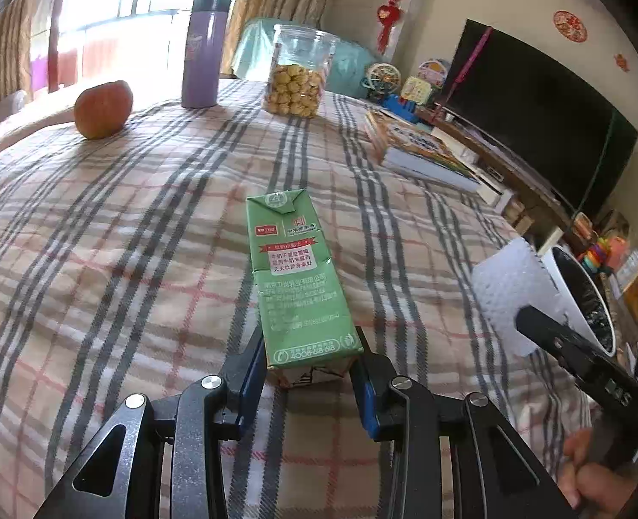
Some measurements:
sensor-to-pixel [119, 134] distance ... 238 mm
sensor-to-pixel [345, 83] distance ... 1524 mm
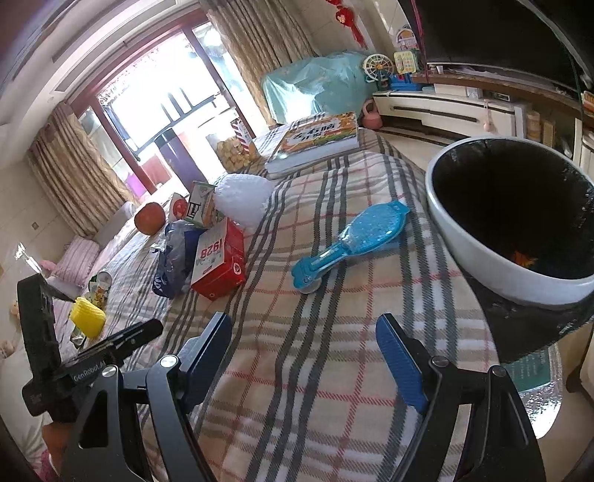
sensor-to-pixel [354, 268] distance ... 170 mm
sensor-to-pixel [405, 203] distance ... 168 mm
